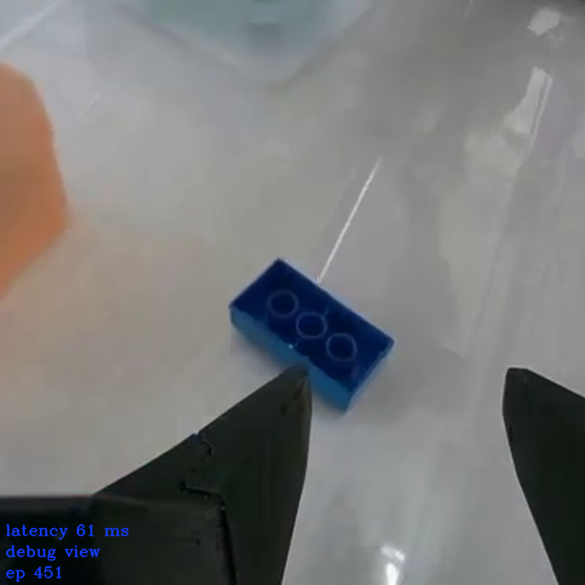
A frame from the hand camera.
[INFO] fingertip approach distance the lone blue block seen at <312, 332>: 11.0cm.
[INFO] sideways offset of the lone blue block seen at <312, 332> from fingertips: Left by 3.2cm.
